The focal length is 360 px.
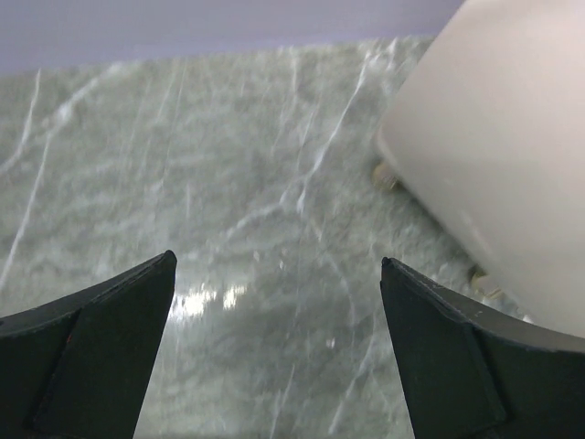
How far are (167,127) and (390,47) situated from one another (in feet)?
0.756

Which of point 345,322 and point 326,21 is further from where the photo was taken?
point 326,21

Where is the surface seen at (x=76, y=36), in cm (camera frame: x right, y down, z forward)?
(-18.2, -15.7, 29.9)

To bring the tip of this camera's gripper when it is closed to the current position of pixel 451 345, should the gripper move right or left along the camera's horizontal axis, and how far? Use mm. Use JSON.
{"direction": "right", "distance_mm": 44}

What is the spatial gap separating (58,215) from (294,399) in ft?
0.784

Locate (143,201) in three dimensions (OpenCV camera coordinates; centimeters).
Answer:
(-12.2, -1.7, 29.6)

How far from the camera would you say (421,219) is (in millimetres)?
319

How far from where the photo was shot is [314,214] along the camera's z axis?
0.310 meters

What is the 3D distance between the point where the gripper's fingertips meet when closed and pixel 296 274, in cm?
15.1

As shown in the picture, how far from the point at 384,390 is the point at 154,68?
341mm

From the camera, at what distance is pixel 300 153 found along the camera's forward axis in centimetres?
32.0

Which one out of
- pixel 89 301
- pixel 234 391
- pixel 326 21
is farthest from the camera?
pixel 326 21

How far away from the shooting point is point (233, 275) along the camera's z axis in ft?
0.957

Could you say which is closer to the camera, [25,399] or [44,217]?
[25,399]

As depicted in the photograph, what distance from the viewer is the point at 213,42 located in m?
0.331

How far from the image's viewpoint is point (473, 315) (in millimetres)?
86

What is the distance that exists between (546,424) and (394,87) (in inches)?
13.20

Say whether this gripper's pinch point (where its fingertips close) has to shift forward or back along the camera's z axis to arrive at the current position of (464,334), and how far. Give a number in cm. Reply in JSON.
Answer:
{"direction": "back", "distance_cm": 7.1}

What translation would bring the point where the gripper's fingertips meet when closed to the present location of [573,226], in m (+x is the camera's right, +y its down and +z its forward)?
(0.138, -0.016, 0.016)

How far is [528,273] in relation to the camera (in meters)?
0.199

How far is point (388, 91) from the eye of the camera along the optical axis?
34.3 cm

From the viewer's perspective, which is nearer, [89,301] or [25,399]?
[25,399]

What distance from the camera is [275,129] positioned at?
323 millimetres

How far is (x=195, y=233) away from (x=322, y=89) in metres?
0.178

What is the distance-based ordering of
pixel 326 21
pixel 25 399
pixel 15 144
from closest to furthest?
1. pixel 25 399
2. pixel 15 144
3. pixel 326 21

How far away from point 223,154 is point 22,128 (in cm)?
17.0

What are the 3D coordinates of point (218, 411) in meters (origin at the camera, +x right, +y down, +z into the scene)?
(-0.055, 0.144, 0.270)
